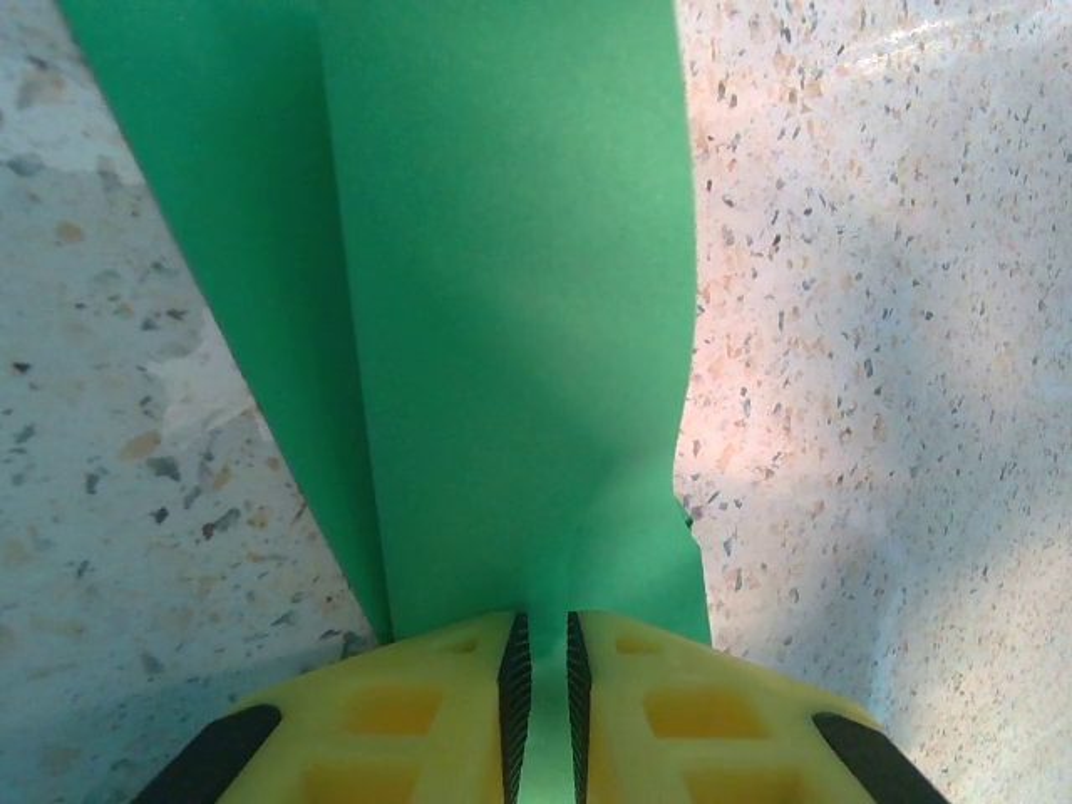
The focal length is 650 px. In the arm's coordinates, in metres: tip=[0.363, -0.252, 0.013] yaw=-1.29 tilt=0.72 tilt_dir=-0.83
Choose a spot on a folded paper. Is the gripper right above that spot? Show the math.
Folded paper: at (503, 302)
Going straight down, the gripper lands at: (535, 633)
Error right in the image ~ -0.006 m
Error up in the image ~ 0.049 m
Image right, in the arm's axes = (cos(yaw), sin(yaw)) = (cos(-1.29), sin(-1.29)) = (0.277, -0.961)
Image up, in the arm's axes = (-sin(yaw), cos(yaw)) = (0.961, 0.277)
Move = error right * image right + error up * image up = -0.006 * (0.277, -0.961) + 0.049 * (0.961, 0.277) = (0.045, 0.019) m
Target = tip + move = (0.363, -0.252) + (0.045, 0.019) = (0.408, -0.233) m
Length of the move = sqrt(0.045**2 + 0.019**2) = 0.049 m
Lined up (within 0.02 m)? 0.049 >= 0.02, so no
